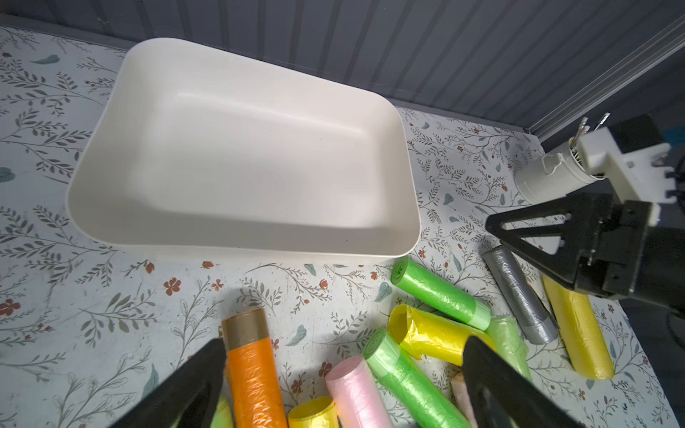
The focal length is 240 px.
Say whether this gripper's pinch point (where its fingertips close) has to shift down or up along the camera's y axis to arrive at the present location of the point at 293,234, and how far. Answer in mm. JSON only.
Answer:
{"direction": "up", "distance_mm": 24}

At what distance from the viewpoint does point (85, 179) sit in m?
0.22

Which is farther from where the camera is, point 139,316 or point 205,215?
point 205,215

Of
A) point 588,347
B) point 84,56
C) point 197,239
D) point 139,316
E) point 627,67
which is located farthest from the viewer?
point 627,67

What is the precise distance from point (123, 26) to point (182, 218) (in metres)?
0.32

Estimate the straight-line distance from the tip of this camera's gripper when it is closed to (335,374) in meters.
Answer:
0.20

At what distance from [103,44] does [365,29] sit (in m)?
0.40

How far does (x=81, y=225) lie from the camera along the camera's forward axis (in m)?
0.20

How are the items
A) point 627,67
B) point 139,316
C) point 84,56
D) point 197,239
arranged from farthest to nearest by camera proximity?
point 627,67
point 84,56
point 197,239
point 139,316

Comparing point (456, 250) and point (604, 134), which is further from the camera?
point (456, 250)

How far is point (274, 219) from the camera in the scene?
1.075ft

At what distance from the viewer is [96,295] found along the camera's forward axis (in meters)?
0.24

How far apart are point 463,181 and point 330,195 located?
11.66 inches

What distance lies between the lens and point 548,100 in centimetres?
61.3

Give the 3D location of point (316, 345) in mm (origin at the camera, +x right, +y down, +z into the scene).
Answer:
(-31, 149, 291)

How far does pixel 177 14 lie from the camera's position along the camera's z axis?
36.5 cm

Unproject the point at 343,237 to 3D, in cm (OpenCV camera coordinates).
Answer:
(0.3, 3.3, 35.1)

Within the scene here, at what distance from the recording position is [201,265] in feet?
0.93

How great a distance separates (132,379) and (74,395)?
4.1 cm

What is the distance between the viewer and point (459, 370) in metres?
0.34

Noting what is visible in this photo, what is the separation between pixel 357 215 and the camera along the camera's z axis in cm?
37.1

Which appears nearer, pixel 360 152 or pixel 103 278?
pixel 103 278

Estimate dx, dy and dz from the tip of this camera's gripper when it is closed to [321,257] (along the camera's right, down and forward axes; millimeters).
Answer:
(-23, -4, 177)

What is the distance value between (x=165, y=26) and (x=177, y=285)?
37.9 cm

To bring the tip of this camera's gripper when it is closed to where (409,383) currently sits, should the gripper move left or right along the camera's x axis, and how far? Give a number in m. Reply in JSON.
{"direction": "right", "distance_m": 0.076}

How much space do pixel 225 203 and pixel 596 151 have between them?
389mm

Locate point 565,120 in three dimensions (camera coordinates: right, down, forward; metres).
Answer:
(0.592, -0.231, 0.635)
